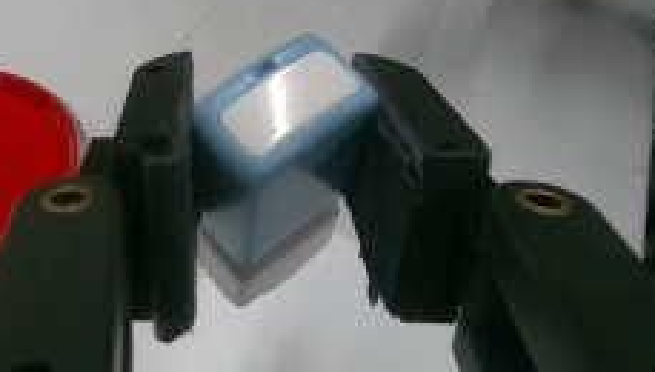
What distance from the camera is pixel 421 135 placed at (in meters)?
0.084

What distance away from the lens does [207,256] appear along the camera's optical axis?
106mm

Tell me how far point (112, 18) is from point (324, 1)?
3.96 inches

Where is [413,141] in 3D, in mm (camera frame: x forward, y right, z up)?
(83, 11, 6)

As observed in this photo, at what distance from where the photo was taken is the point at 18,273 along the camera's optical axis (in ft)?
0.187

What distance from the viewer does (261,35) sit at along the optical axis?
0.894 feet

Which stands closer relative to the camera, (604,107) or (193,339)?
(193,339)

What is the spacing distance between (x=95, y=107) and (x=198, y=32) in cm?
6.2

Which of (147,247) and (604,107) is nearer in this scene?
(147,247)

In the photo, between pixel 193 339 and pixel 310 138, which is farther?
pixel 193 339

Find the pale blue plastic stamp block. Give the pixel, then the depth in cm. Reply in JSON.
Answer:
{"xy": [276, 144], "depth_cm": 8.6}

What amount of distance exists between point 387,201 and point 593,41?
0.282 metres

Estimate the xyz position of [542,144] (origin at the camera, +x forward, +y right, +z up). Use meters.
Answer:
(0.279, 0.089, 0.018)

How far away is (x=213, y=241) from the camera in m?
0.102

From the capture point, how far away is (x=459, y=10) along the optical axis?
0.320 metres

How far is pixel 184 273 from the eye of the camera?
80 mm

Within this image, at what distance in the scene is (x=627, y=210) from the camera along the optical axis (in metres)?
0.270
